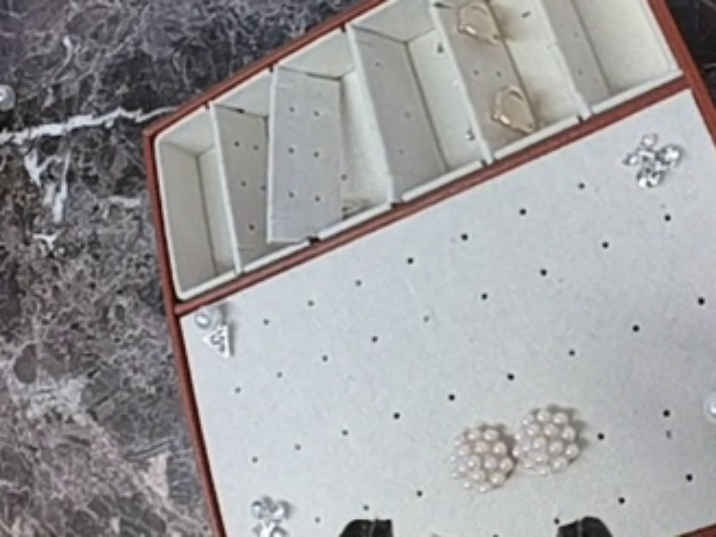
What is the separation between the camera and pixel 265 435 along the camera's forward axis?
18.9 cm

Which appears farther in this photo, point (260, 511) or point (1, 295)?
point (1, 295)

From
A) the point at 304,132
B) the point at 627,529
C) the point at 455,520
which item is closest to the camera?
the point at 627,529

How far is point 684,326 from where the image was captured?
139mm

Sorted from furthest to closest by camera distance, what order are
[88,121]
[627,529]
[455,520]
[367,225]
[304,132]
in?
1. [88,121]
2. [304,132]
3. [367,225]
4. [455,520]
5. [627,529]

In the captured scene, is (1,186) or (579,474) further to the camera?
(1,186)

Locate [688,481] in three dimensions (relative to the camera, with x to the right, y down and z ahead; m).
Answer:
(0.064, 0.044, 0.135)

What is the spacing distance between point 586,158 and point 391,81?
0.062m

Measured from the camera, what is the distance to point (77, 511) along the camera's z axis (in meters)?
0.256

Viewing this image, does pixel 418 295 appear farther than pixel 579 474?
Yes

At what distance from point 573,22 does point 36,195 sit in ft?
0.748

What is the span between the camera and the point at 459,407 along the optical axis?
0.532 ft

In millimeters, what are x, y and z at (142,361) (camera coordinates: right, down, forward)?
(-73, 32, 247)

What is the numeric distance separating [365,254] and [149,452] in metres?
0.114

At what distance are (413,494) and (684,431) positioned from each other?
0.203 ft

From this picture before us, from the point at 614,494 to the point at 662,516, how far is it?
1.1 cm

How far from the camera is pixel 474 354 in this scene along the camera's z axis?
16.2 centimetres

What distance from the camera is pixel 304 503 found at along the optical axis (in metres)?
0.180

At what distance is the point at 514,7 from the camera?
188 millimetres

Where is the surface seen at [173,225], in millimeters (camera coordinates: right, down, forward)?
(-55, -12, 217)

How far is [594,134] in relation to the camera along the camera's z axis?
15.4cm

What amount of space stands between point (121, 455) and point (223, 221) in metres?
0.094

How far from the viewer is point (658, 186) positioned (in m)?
0.145
